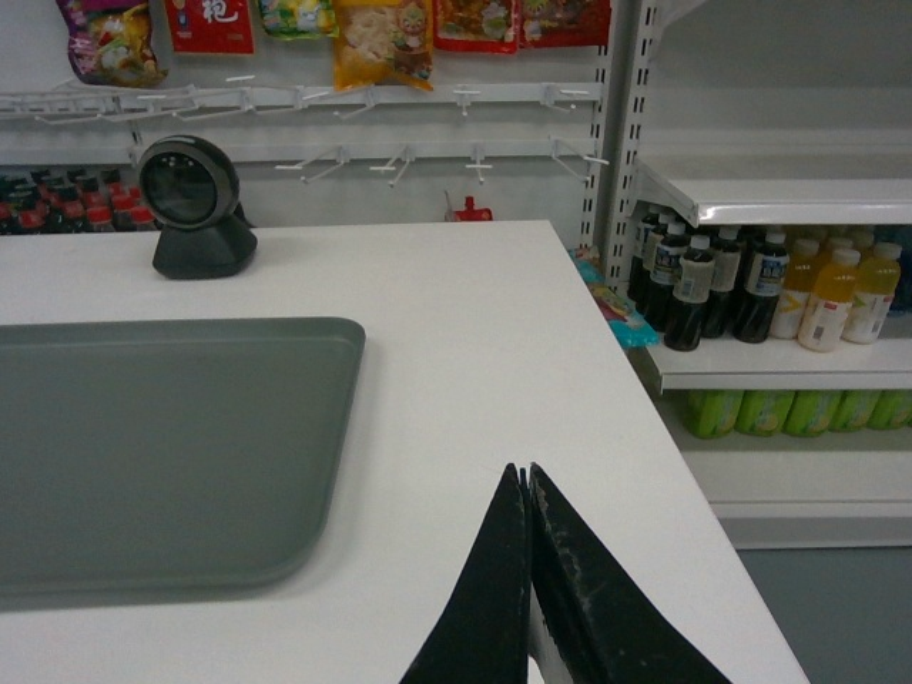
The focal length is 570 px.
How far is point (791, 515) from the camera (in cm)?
106.7
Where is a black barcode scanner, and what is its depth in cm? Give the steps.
Position in the image: (193, 205)
Opposite edges: (184, 135), (209, 278)
Size in the image = √((209 - 184)² + (278 - 135)²) = 145 px
Actual size ≈ 13.9 cm
Distance from the camera = focal length · actual size / size in the image = 570 · 13.9 / 145 = 54.6 cm
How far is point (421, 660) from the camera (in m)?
0.061
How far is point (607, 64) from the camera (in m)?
1.057
